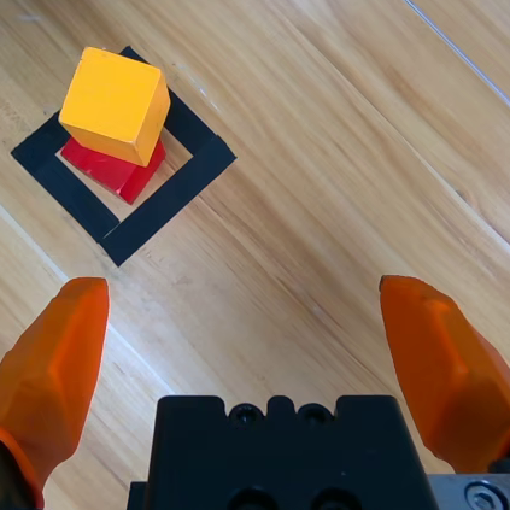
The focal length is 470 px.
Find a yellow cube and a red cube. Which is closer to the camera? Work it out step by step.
Yellow cube: at (115, 103), depth ~ 22.1 cm
Red cube: at (116, 166), depth ~ 26.0 cm
Comparison: 22.1 < 26.0
Closer to the camera: yellow cube
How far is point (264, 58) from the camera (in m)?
0.306
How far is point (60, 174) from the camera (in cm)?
30.1
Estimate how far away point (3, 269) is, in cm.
29.7
